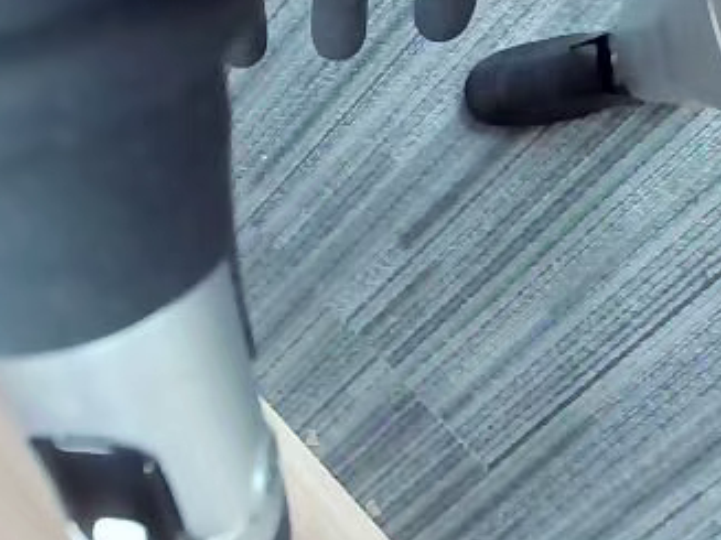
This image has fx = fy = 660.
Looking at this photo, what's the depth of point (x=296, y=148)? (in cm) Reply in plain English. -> Roughly 61.5cm.
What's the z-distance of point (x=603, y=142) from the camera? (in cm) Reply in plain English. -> It's roughly 57.2cm from the lens.
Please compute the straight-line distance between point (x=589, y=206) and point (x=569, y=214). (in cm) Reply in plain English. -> They're about 1.7cm apart.
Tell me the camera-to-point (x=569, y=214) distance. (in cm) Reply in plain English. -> The depth is 58.4cm.
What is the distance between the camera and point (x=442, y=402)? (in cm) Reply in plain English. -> Point (x=442, y=402) sits about 62.7cm away.
